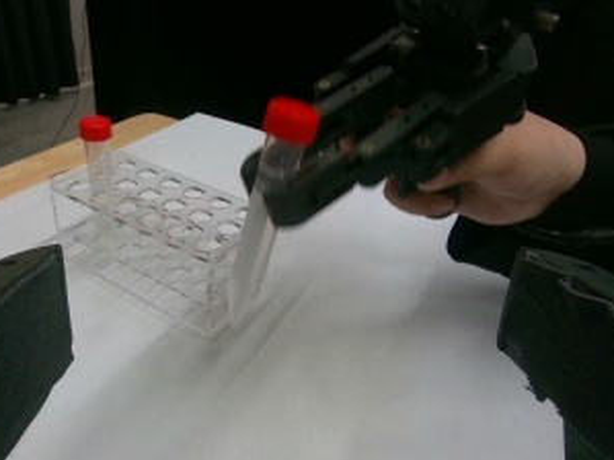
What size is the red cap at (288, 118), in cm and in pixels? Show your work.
True span: about 2.0 cm
Endpoints: (267, 113), (317, 127)
Span in the image = sqrt((317 - 267)^2 + (127 - 113)^2) = 52 px
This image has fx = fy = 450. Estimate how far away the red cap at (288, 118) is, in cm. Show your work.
Depth = focal length * true span / span in the image = 450 * 2.0 / 52 = 17.3 cm
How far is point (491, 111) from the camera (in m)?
0.188
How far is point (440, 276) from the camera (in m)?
0.403
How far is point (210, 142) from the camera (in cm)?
60.0
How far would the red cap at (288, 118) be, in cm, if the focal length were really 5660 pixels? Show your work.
Depth = focal length * true span / span in the image = 5660 * 2.0 / 52 = 217.7 cm
